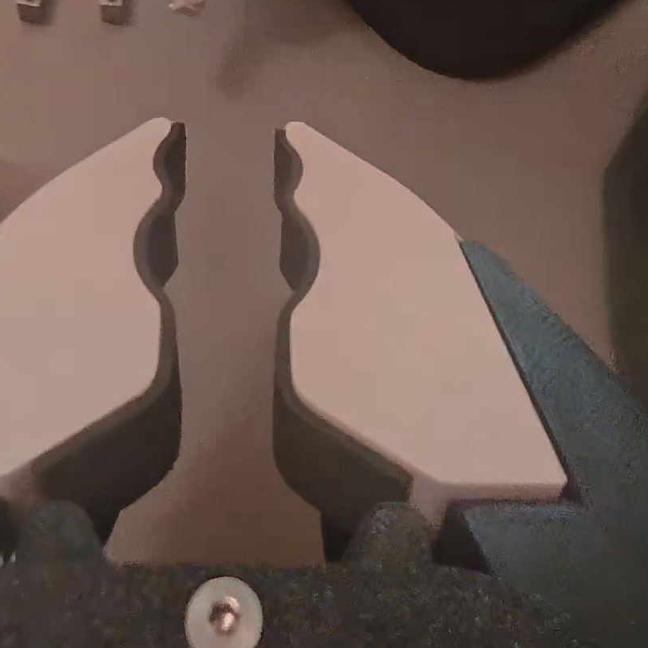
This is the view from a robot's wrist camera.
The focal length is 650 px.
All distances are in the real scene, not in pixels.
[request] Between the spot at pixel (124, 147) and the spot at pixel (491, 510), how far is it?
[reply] Approximately 7.8 cm.
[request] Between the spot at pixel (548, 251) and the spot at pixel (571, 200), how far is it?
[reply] Approximately 2.6 cm.
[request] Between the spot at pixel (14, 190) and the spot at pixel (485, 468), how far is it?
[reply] Approximately 18.2 cm.
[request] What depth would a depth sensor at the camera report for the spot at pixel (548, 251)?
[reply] Approximately 25.2 cm.
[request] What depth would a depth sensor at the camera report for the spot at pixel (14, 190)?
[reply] Approximately 19.8 cm.
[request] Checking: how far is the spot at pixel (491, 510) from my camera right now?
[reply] Approximately 7.0 cm.
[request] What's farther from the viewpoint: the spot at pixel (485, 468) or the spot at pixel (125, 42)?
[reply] The spot at pixel (125, 42).
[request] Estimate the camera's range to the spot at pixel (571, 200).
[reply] Approximately 26.1 cm.
